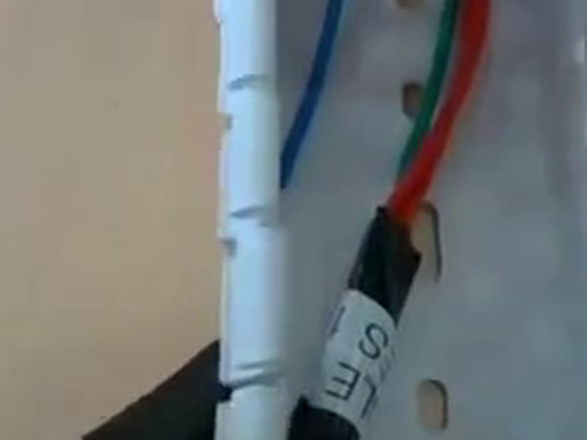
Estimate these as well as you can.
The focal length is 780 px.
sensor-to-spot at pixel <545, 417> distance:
4.2 in.
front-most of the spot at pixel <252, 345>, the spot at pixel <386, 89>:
The spot at pixel <252, 345>.
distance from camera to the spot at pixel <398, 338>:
4.5 in.
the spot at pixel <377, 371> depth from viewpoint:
4.1 in.
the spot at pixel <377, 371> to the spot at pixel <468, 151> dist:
1.6 in.
